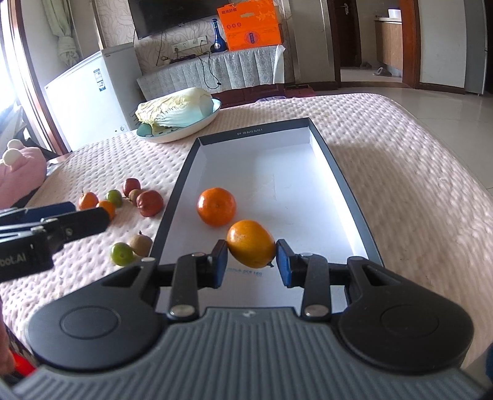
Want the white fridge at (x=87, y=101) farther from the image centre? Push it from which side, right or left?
right
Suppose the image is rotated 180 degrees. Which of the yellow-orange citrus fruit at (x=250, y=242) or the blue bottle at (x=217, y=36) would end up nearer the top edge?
the yellow-orange citrus fruit
